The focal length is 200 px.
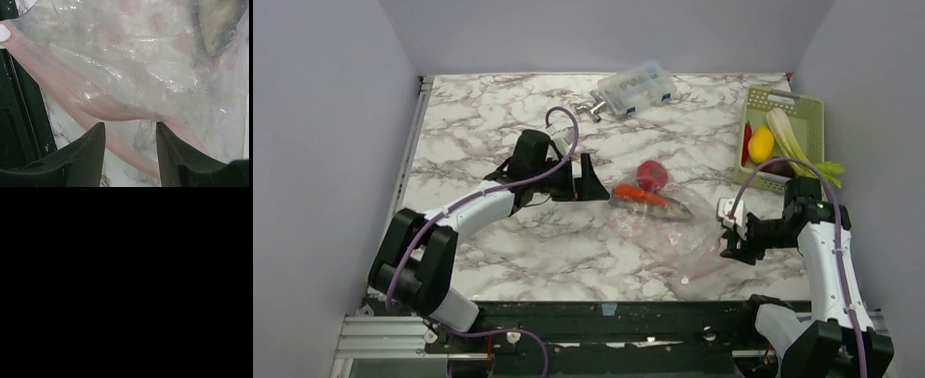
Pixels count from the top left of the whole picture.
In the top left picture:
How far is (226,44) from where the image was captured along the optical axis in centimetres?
23.8

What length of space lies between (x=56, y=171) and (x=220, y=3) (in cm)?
25.6

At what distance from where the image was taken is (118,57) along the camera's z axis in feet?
0.79

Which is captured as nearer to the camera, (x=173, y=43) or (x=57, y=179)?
(x=57, y=179)

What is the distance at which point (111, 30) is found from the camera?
23.8cm

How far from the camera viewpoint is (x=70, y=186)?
74 mm

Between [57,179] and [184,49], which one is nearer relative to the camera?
[57,179]

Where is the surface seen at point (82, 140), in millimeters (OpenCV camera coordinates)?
(-23, 25, 109)

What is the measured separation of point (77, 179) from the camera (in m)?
0.08

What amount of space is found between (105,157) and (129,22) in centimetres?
16.6

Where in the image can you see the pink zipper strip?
(76, 102)

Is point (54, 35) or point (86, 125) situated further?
point (54, 35)

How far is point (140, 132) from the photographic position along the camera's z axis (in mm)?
248

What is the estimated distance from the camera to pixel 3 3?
243 millimetres

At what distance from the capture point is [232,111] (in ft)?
0.81

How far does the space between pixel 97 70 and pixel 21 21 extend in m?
0.10

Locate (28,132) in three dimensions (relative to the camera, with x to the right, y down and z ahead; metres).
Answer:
(-0.116, 0.047, 0.248)

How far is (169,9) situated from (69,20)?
0.388 ft
